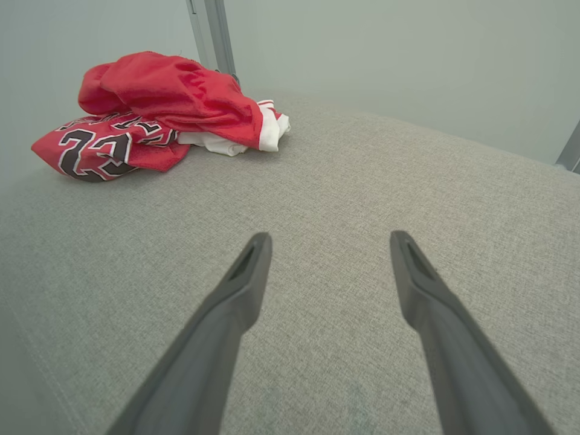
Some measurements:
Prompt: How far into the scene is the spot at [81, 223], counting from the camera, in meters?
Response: 0.311 m.

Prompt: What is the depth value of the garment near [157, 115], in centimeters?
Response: 34.6 cm.

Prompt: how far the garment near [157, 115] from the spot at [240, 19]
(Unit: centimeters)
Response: 73.5 cm.

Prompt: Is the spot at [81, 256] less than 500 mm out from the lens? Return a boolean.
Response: True

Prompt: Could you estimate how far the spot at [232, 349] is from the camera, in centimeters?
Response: 7.4 cm.

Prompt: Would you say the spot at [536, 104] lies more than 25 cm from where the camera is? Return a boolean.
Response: True

